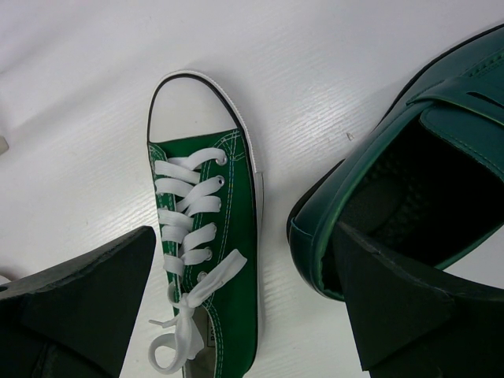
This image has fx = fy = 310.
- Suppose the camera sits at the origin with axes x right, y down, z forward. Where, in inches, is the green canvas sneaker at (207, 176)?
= (-1.3, -0.4, 8.9)
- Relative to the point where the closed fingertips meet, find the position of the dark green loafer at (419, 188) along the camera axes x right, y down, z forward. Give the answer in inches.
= (4.9, -0.8, 3.0)
